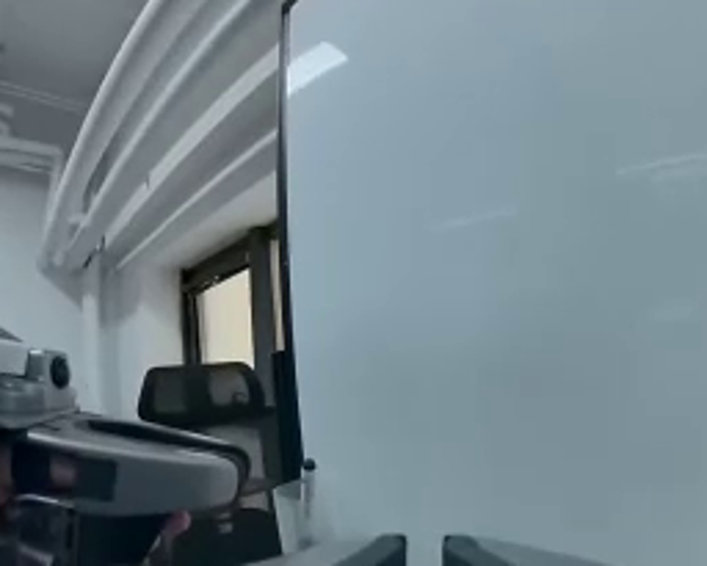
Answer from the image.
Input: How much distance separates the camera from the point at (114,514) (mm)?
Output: 165
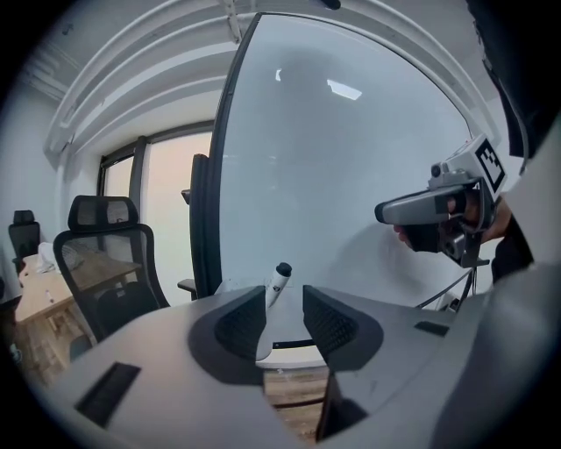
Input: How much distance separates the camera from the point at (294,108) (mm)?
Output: 165
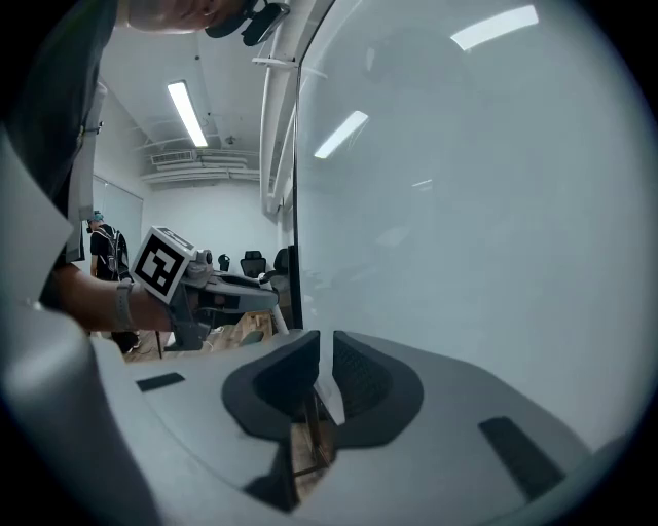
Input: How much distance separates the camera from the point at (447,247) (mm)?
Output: 66
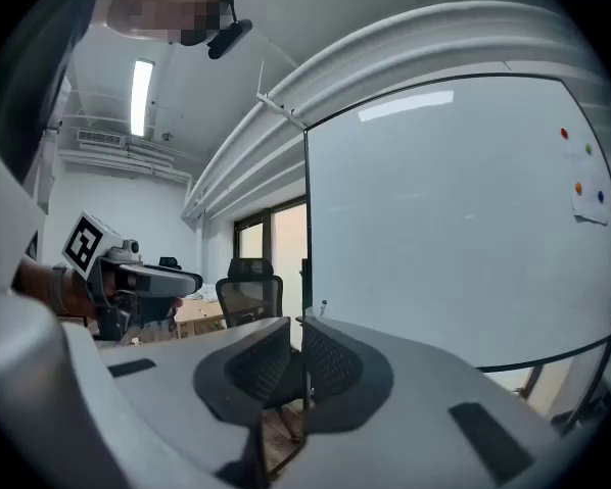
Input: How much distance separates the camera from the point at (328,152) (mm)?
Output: 531
